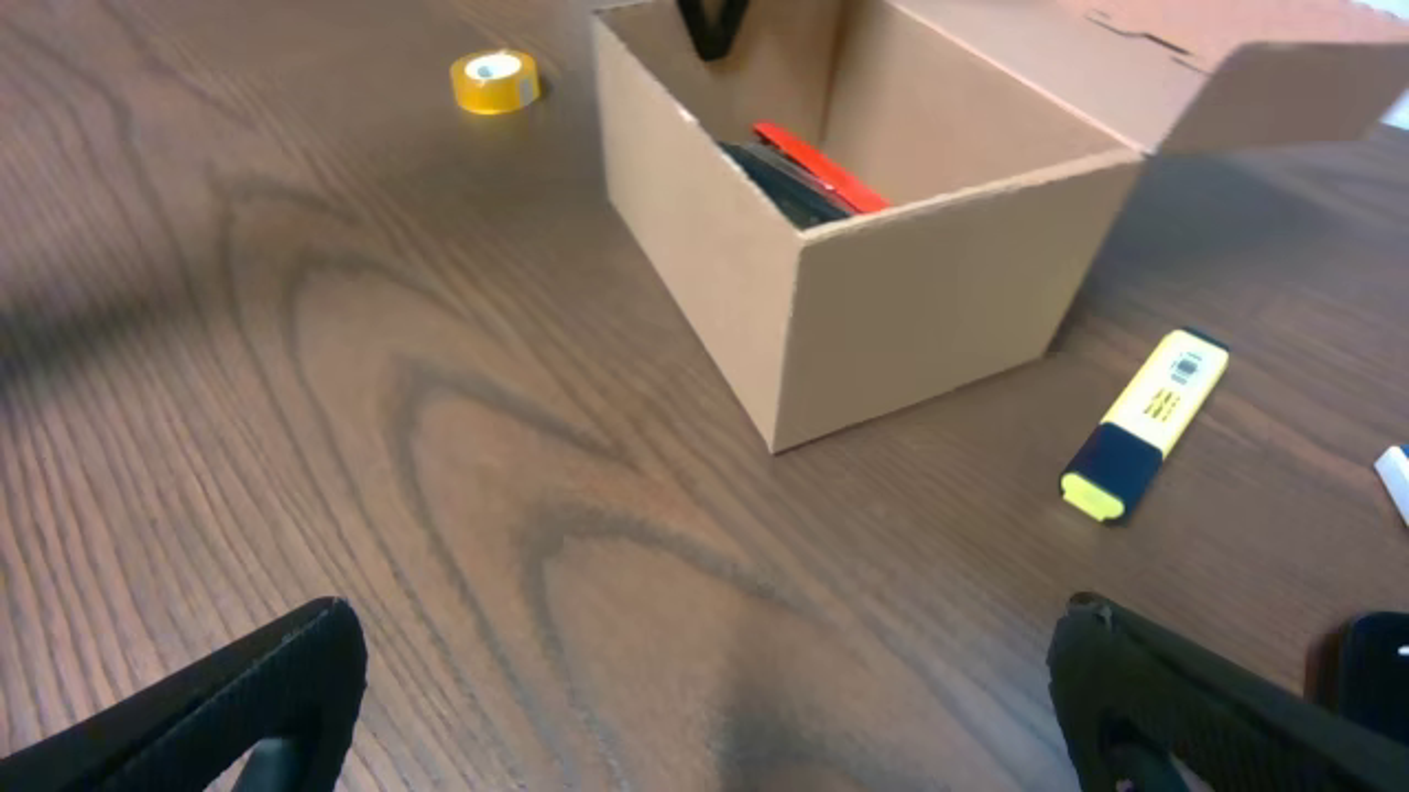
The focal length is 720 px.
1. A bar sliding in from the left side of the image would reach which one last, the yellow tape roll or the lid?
the lid
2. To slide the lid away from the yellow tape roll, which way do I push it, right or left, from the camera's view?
right
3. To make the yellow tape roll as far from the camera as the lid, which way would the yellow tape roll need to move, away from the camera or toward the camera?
toward the camera
